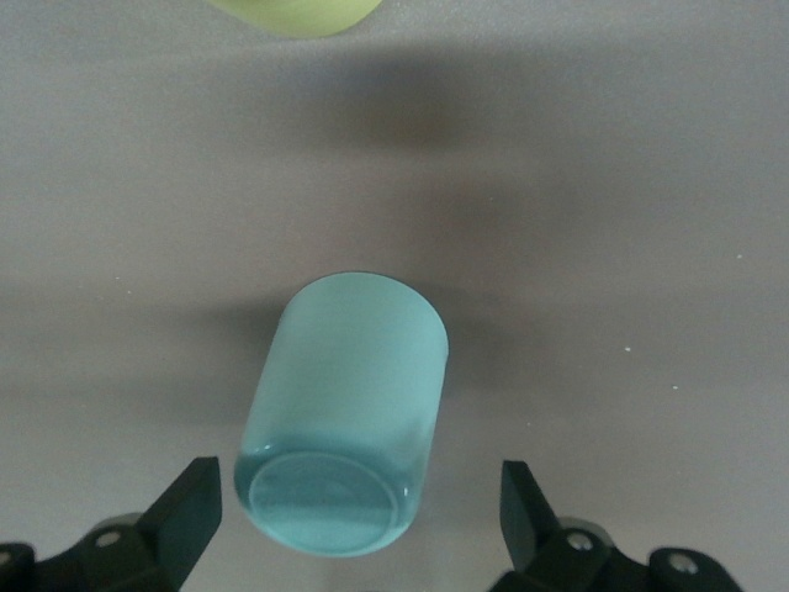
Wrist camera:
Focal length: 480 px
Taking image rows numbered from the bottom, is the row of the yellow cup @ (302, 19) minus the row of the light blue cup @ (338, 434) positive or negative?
positive
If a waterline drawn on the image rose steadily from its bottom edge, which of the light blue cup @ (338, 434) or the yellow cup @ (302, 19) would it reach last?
the yellow cup
